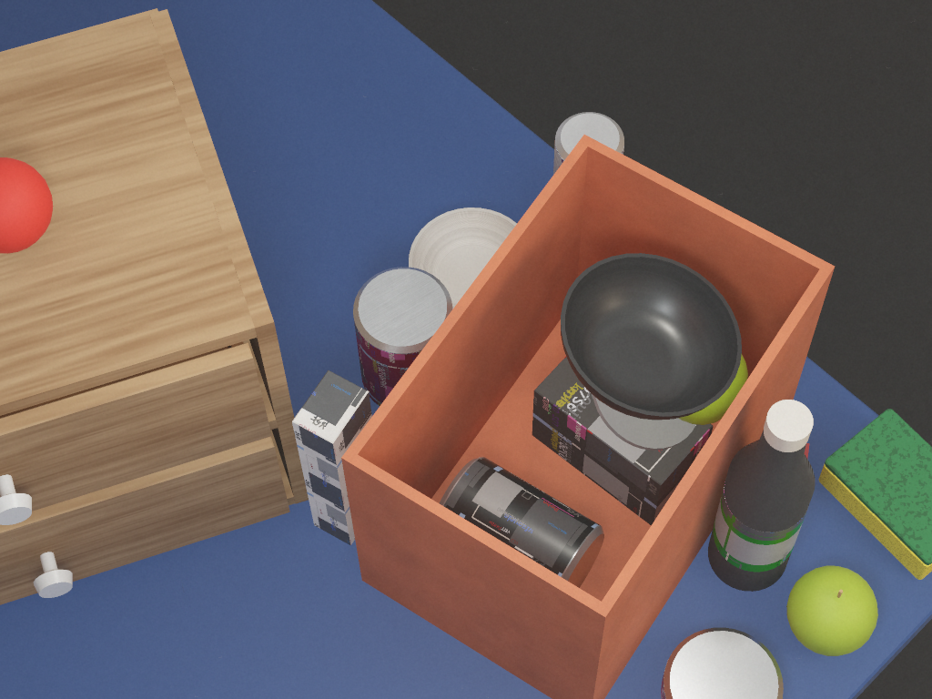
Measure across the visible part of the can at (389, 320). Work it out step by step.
True span ≈ 8.4 cm
Endpoints: (360, 360), (426, 272)
Span in pixels = √((426 − 360)² + (360 − 272)²) = 110 px
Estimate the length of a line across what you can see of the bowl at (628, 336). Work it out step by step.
True span ≈ 12.4 cm
Endpoints: (562, 336), (740, 336)
Span in pixels = 740 − 562 = 178 px
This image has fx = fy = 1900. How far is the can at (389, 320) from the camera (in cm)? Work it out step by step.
Depth = focal length × true span ÷ span in pixels = 1900 × 8.4 ÷ 110 = 145.1 cm
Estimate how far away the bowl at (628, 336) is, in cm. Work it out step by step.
Depth = focal length × true span ÷ span in pixels = 1900 × 12.4 ÷ 178 = 132.4 cm
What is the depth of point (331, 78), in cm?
164.3
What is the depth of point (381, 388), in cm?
145.7
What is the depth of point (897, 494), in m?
1.414
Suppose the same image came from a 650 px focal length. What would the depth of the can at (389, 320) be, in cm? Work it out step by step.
Depth = focal length × true span ÷ span in pixels = 650 × 8.4 ÷ 110 = 49.6 cm
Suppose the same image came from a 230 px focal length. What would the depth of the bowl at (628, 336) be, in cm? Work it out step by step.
Depth = focal length × true span ÷ span in pixels = 230 × 12.4 ÷ 178 = 16.0 cm
